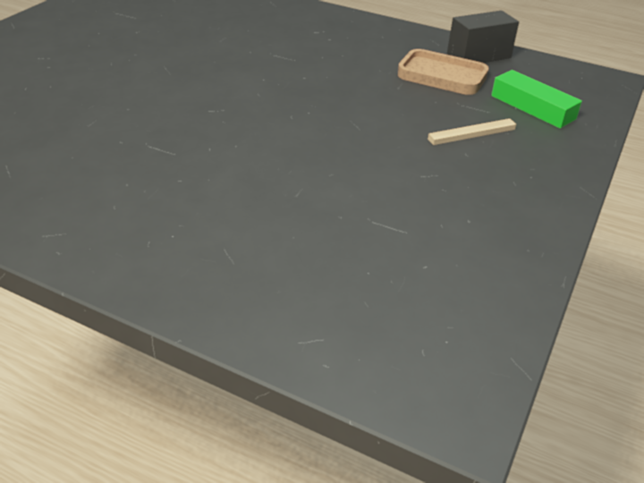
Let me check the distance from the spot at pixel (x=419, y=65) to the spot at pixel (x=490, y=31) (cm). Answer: 9.7 cm
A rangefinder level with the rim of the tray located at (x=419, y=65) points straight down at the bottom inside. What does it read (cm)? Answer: 0.8 cm
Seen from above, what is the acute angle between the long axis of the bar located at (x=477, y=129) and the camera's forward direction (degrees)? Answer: 67°
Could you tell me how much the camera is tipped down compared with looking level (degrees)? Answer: 40°
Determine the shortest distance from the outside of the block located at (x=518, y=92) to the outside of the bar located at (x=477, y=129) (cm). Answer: 3.8 cm
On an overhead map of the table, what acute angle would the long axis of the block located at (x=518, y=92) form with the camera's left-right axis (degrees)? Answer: 48°
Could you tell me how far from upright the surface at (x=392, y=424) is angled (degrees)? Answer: 90°
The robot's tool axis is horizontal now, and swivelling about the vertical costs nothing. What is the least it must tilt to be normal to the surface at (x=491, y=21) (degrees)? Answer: 88°
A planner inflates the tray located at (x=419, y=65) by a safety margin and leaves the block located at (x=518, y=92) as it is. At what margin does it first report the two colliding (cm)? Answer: 1.7 cm
